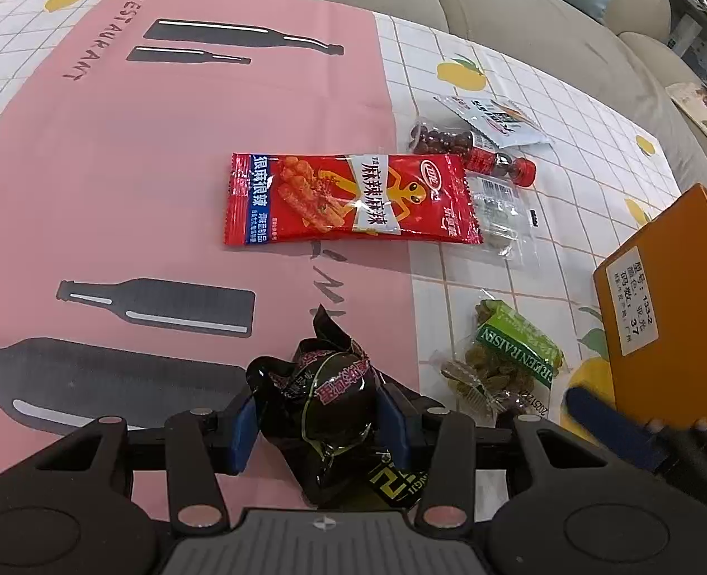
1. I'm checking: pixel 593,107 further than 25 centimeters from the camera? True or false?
True.
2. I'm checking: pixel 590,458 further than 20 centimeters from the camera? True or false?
False.
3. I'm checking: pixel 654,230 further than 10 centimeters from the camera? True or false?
True.
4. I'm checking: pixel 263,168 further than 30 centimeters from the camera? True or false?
False.
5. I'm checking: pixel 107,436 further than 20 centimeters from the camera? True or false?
False.
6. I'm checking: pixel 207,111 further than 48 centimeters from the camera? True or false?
False.
